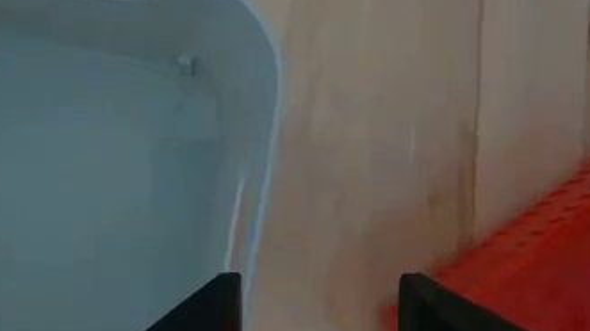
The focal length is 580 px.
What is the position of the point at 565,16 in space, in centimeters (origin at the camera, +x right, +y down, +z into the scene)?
(10.8, -5.9, 23.7)

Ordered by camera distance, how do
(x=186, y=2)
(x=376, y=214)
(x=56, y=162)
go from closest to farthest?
(x=186, y=2), (x=56, y=162), (x=376, y=214)

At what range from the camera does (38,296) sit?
18.8cm

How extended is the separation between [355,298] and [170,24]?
0.389 feet

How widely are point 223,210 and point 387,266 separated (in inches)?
2.59

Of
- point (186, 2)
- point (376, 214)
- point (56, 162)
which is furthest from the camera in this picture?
point (376, 214)

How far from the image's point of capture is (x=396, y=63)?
222mm

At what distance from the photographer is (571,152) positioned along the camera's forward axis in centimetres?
23.6

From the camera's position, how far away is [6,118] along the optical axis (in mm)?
192

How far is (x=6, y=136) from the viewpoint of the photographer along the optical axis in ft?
0.628

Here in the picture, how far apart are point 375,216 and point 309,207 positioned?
0.026 m

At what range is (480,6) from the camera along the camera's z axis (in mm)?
230

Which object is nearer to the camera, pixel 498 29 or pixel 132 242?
pixel 132 242

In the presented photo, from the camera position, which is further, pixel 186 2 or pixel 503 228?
pixel 503 228

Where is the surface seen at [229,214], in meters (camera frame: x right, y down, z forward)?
(-0.024, 0.018, 0.205)

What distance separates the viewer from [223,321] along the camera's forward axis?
0.082 metres

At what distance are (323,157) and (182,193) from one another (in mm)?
53

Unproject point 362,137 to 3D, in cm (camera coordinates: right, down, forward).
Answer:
(2.5, -1.0, 21.8)

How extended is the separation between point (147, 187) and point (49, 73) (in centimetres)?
5.0

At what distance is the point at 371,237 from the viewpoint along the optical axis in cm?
21.8

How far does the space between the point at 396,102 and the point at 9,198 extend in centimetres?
14.2

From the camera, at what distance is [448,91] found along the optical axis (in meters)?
0.226
